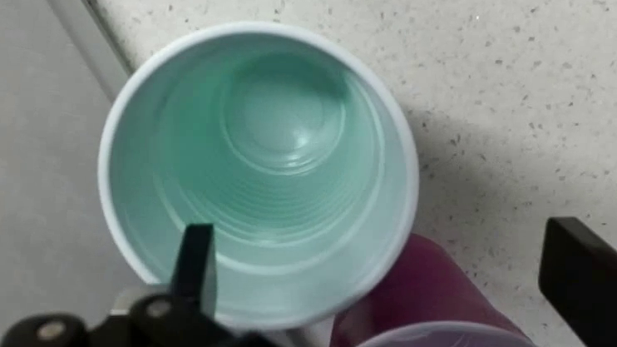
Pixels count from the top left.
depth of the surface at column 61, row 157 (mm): 292
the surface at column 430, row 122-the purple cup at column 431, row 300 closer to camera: purple cup at column 431, row 300
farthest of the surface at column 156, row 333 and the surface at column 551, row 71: surface at column 551, row 71
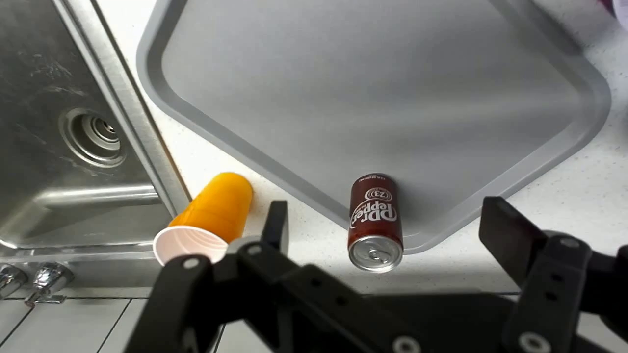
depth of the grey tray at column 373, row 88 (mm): 367
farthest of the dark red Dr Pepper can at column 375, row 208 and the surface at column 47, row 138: surface at column 47, row 138
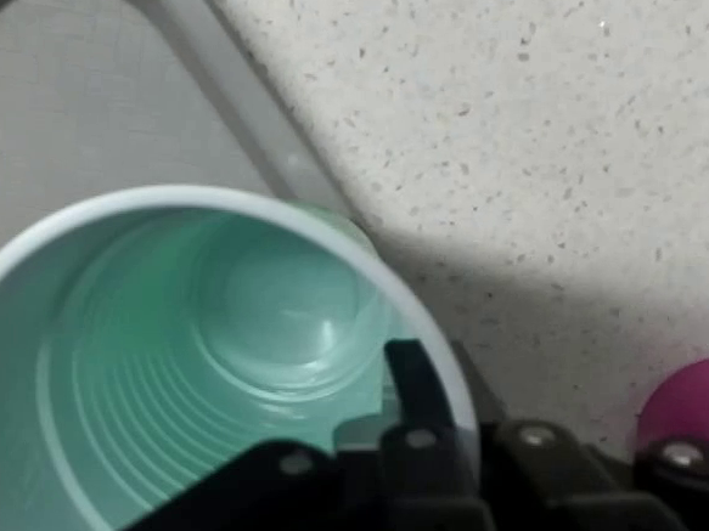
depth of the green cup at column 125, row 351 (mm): 212
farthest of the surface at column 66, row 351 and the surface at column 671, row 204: surface at column 671, row 204
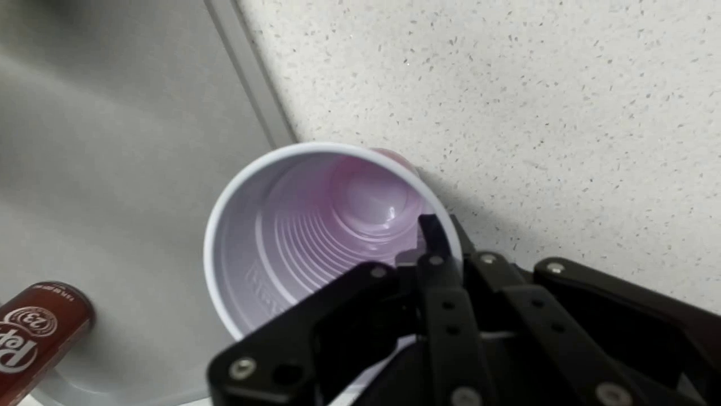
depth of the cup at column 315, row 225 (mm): 227
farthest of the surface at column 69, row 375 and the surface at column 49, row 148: surface at column 69, row 375
